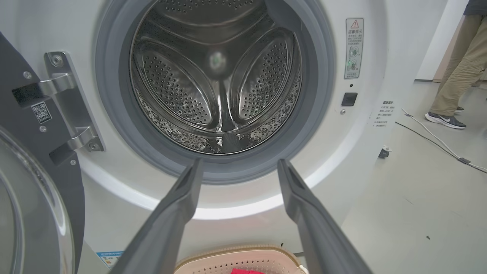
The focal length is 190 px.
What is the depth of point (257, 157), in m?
0.314
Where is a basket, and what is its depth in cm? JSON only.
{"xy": [268, 259], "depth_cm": 36.2}
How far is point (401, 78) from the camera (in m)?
0.234
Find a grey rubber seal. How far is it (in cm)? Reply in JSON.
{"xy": [234, 168], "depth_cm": 30.9}
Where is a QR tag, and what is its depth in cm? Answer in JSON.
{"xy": [39, 107], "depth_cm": 16.3}
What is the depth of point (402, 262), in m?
0.462
